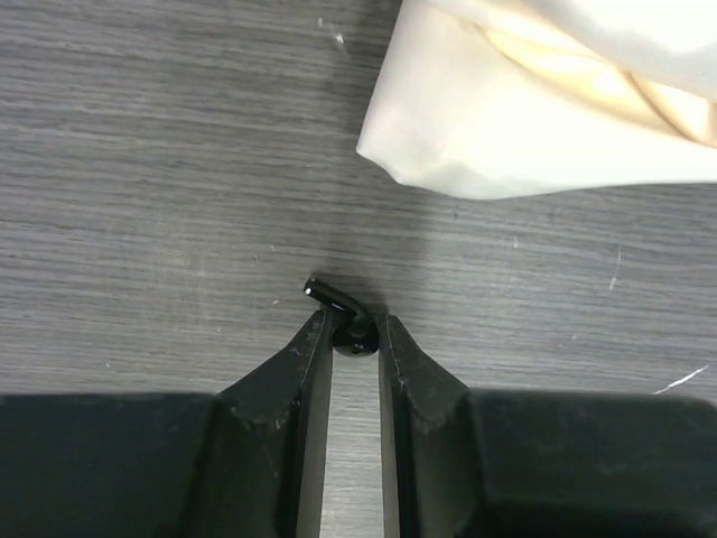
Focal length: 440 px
What's the range from the camera to the surface at (37, 386)? Tell me briefly. Answer: It's about 0.16 m away.
At what distance from the camera does the surface at (279, 253) appear? Tell me briefly. Answer: Somewhere near 0.14 m.
Depth estimate for the surface at (86, 186), please. Tell me briefly. Answer: Around 0.13 m.
Let me know the depth of the surface at (329, 451). Tell me briefly. Answer: Roughly 0.17 m.
Give me the depth of the surface at (289, 225). Tell me briefly. Answer: It's 0.14 m away.
